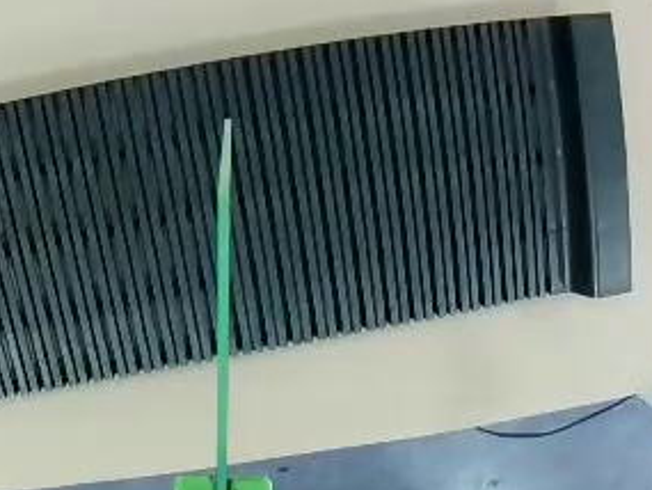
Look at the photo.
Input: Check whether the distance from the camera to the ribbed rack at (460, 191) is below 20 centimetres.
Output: no
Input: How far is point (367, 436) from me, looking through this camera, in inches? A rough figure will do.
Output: about 22 inches
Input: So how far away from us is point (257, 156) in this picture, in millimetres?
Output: about 479 millimetres
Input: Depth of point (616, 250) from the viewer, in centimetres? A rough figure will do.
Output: about 51 centimetres
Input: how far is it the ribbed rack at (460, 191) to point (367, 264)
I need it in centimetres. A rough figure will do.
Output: about 7 centimetres
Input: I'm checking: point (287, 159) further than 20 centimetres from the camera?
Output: yes
